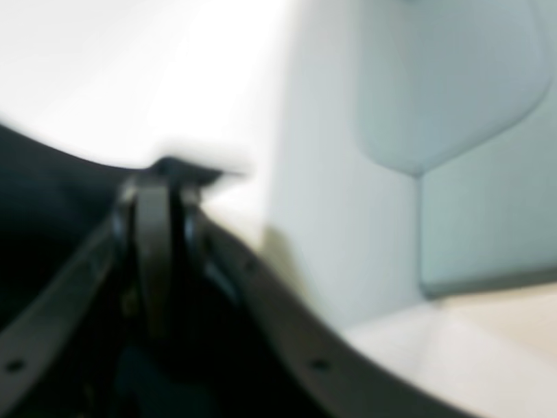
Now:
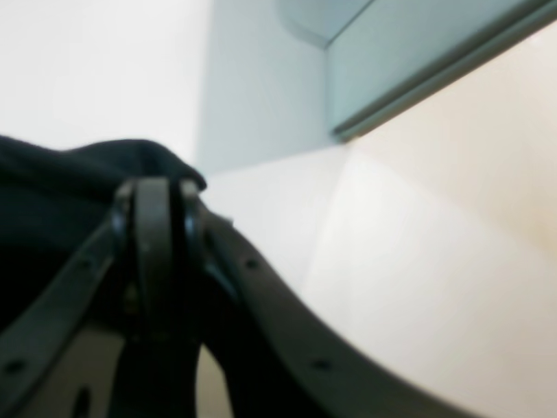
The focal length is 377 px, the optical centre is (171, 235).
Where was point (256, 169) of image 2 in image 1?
hidden
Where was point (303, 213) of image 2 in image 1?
hidden
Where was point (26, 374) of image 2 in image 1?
on the gripper
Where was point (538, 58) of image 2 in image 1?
out of view
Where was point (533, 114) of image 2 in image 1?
out of view
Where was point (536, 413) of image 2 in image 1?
out of view
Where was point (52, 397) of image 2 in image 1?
on the gripper
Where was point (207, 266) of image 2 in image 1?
on the gripper
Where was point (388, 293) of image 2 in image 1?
out of view
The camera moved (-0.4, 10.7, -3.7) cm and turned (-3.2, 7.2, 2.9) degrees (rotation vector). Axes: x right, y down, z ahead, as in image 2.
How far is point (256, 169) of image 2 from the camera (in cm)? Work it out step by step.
Match in image 1: hidden, so can't triangulate
Depth by eye ≈ 29.1 cm
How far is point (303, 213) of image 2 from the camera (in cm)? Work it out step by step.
Match in image 1: hidden, so can't triangulate
Depth by eye ≈ 29.8 cm
